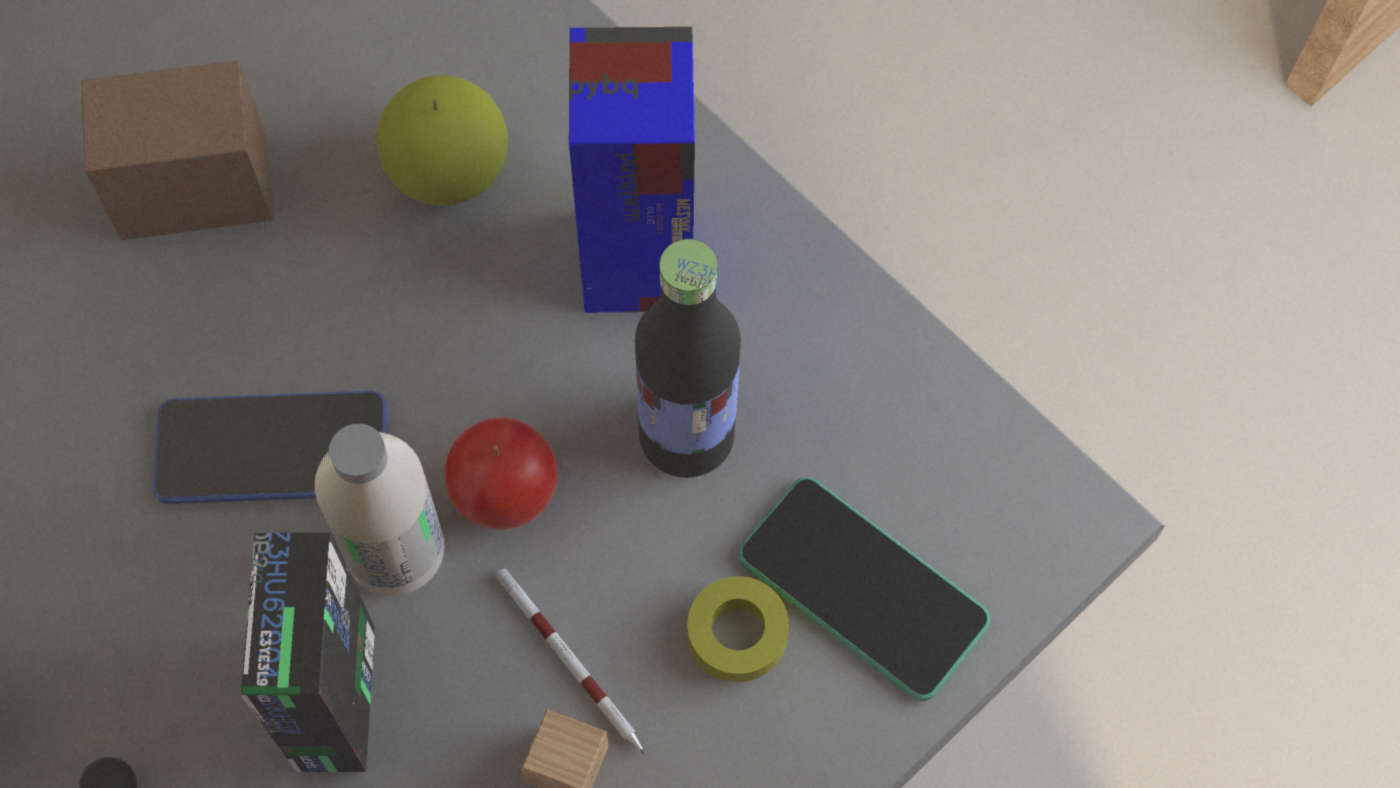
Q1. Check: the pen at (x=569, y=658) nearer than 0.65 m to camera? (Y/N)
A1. N.

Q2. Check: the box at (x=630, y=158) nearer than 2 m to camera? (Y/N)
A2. Y.

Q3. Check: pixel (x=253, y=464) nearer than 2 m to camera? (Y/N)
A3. Y.

